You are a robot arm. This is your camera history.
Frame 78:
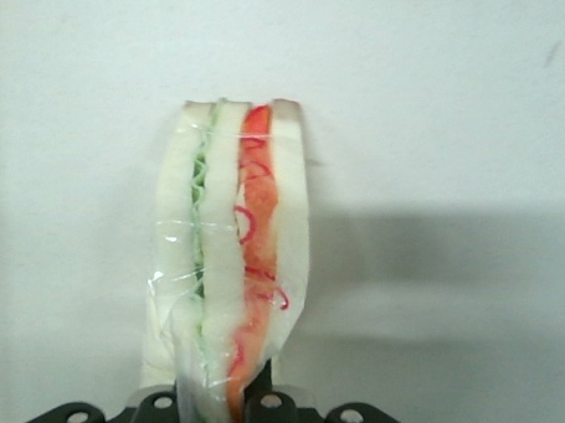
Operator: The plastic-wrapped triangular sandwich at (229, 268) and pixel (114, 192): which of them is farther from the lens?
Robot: Pixel (114, 192) is deeper.
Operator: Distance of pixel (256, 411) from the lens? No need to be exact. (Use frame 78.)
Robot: The depth is 114 mm.
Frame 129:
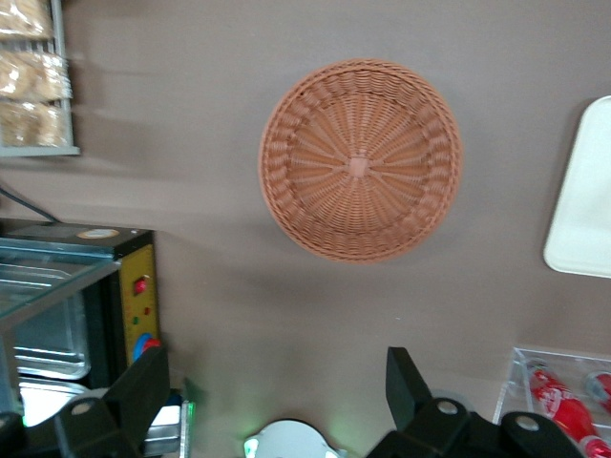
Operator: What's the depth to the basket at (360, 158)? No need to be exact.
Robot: Approximately 575 mm.
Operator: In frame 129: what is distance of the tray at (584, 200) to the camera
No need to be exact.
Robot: It's about 560 mm away.
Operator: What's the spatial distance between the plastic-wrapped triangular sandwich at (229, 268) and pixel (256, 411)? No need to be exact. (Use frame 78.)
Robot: It comes to 43 mm.
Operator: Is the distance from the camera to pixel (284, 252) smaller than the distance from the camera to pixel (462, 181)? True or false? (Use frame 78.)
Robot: True
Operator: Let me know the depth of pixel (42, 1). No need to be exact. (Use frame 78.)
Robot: Somewhere near 190 mm.
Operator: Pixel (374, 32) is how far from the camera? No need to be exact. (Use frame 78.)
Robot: That's 187 mm.
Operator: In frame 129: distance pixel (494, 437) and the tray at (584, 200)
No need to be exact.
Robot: Around 601 mm.
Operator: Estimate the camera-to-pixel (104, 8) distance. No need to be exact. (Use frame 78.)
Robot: Approximately 190 mm.
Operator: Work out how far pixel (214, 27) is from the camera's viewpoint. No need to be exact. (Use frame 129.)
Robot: About 568 mm from the camera.
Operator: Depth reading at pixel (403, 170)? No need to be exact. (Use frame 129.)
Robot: Maybe 572 mm.
